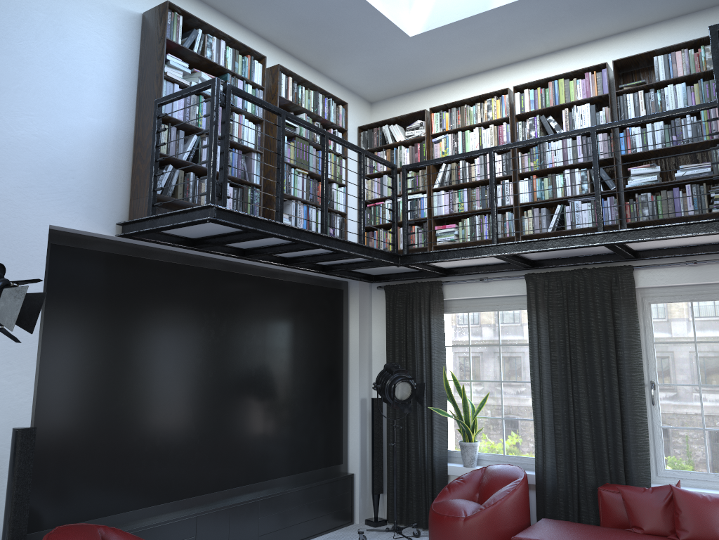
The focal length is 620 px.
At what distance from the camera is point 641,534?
443cm

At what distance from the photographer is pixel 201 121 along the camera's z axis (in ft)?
15.3

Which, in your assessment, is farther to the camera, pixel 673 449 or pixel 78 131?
pixel 673 449

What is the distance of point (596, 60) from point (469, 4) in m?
1.34

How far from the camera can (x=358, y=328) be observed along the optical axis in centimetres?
654

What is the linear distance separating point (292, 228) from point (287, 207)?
1111mm

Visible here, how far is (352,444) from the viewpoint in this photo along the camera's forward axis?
6.37 metres

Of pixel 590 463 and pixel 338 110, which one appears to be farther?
pixel 338 110

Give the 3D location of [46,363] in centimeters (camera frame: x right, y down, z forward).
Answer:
(-197, 75, 391)

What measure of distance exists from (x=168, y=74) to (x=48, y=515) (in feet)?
9.78

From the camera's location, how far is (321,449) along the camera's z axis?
602cm

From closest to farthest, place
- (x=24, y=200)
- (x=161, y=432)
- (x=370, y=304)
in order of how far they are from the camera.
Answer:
(x=24, y=200), (x=161, y=432), (x=370, y=304)

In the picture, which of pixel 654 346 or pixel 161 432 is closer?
pixel 161 432

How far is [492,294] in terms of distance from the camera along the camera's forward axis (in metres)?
6.01

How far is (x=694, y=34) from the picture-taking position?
5.32 meters

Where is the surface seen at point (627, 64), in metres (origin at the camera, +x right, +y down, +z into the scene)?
(2.35, -1.58, 5.45)

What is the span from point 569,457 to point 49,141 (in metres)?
4.70

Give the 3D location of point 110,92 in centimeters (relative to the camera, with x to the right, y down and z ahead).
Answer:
(-175, -107, 437)

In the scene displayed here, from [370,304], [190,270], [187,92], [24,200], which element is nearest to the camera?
[24,200]

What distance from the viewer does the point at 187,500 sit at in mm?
4676

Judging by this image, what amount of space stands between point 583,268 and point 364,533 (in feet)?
10.4

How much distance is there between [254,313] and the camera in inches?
215

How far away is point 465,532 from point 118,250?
336 cm
